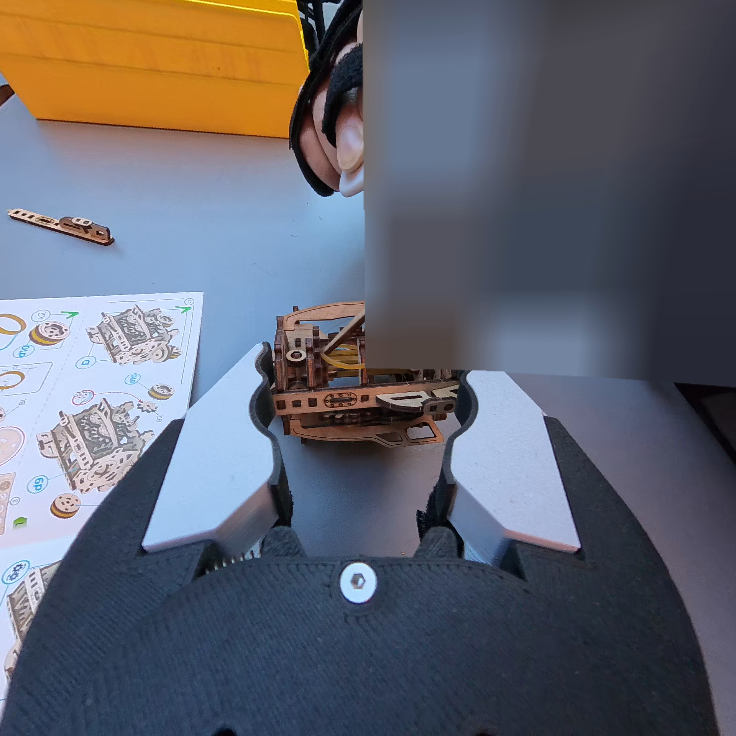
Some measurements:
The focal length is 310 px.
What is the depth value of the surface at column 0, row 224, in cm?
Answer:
Approximately 23.5 cm.
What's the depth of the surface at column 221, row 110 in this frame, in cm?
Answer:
Approximately 33.3 cm.
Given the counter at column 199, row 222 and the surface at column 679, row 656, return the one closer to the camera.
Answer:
The surface at column 679, row 656.
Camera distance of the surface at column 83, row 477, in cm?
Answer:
Approximately 14.9 cm.
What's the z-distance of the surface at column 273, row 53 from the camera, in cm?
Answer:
Approximately 29.6 cm.
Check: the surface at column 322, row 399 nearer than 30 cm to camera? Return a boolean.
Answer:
True
